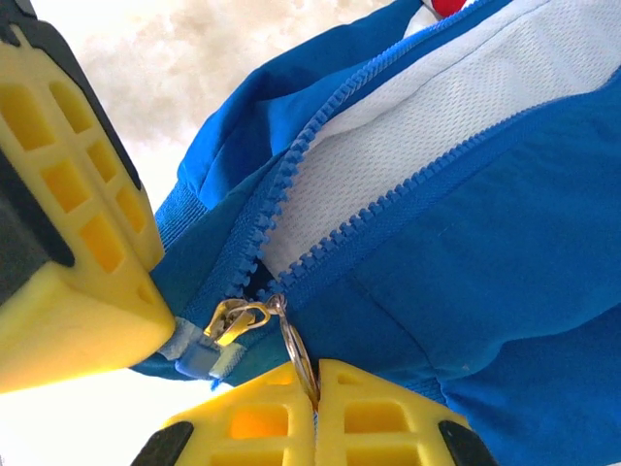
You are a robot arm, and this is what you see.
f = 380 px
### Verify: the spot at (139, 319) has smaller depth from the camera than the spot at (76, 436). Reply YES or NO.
YES

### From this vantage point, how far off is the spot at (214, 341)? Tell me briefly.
Estimated at 92 millimeters.

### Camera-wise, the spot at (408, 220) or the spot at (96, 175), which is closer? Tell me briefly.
It's the spot at (96, 175).

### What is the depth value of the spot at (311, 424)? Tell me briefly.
About 63 millimeters.

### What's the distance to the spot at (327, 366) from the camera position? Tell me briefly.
The spot at (327, 366) sits about 85 millimeters away.

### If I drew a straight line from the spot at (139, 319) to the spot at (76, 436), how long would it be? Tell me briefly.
Estimated: 161 millimeters.

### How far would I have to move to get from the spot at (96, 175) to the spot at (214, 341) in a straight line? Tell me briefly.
Approximately 46 millimeters.

